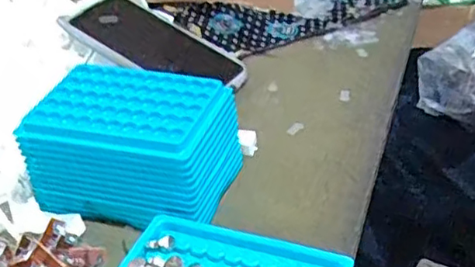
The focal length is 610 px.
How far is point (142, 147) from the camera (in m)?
0.413
